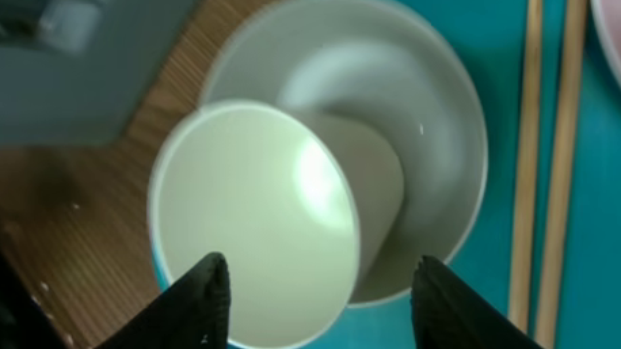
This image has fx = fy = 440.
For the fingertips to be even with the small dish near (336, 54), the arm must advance five inches.
